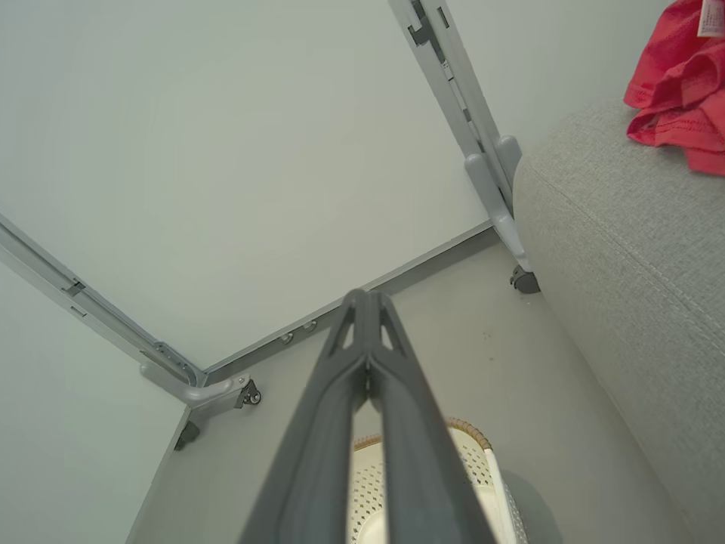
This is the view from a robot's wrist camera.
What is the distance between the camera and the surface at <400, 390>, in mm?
approximately 73 millimetres
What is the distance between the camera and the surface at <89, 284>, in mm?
approximately 916 millimetres
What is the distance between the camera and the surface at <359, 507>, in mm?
approximately 534 millimetres
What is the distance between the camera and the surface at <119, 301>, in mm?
approximately 947 millimetres
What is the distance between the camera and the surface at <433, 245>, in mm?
approximately 872 millimetres
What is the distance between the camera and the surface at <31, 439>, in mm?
approximately 662 millimetres
